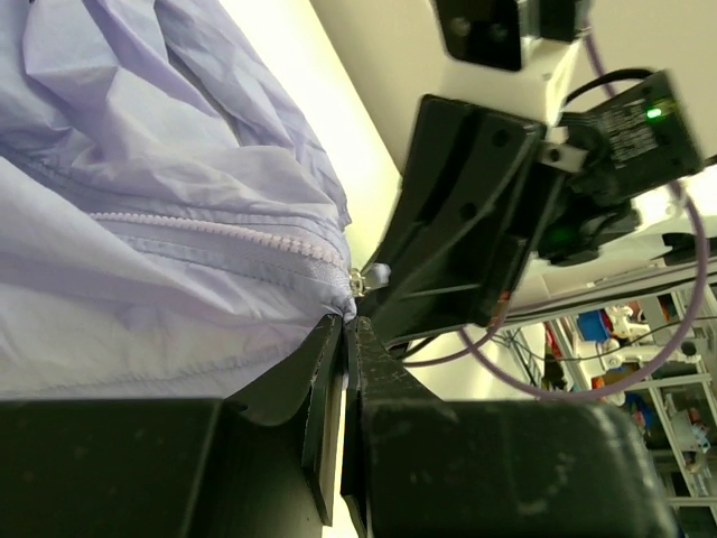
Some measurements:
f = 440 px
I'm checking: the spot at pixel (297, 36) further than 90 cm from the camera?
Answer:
nope
